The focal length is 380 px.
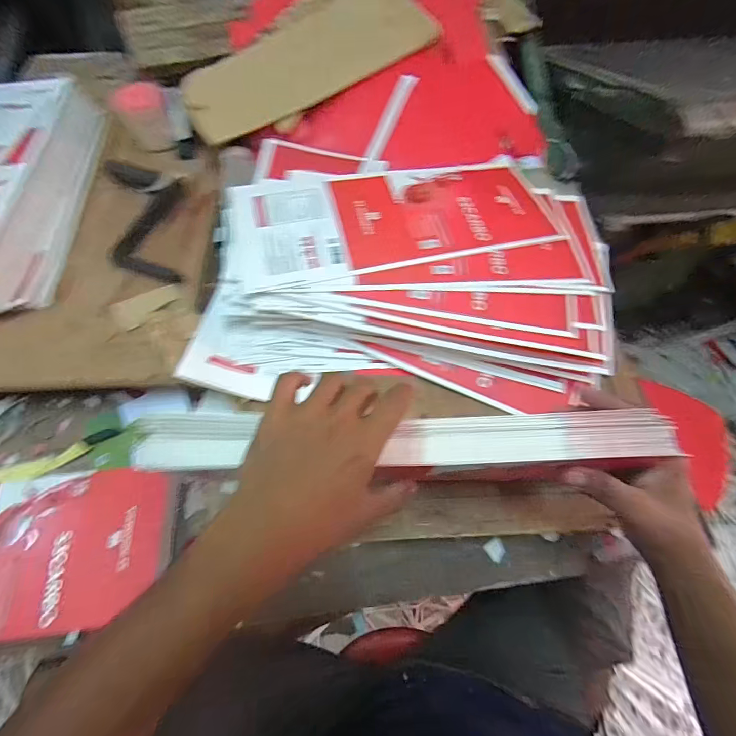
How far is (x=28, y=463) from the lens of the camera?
0.454 metres

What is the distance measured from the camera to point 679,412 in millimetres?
727

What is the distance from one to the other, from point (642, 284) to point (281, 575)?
1.525 m

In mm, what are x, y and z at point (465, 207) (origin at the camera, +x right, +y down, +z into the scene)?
(122, -202, 477)

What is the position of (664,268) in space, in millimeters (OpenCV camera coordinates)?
(967, -326, 1236)

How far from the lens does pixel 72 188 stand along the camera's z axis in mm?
533

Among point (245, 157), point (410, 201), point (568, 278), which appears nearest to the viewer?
point (568, 278)

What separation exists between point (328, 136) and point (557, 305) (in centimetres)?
41.6

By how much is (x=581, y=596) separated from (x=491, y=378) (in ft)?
1.013

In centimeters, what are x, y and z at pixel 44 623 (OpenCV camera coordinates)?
(-30.0, 23.7, 35.2)

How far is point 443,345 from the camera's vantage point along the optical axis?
0.435m

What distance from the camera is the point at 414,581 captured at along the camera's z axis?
1.316 feet

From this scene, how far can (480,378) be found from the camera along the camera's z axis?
0.441 m

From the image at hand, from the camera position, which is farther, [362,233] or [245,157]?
[245,157]

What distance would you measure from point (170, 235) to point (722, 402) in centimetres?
164.4

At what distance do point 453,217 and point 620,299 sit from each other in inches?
47.85

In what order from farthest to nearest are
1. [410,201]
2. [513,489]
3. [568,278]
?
[410,201]
[568,278]
[513,489]

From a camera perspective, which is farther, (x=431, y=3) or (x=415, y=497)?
(x=431, y=3)

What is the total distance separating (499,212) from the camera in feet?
1.571

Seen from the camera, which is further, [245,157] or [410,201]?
[245,157]

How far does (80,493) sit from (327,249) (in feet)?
1.232

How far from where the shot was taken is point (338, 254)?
17.30 inches

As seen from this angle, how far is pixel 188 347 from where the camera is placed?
1.399 ft
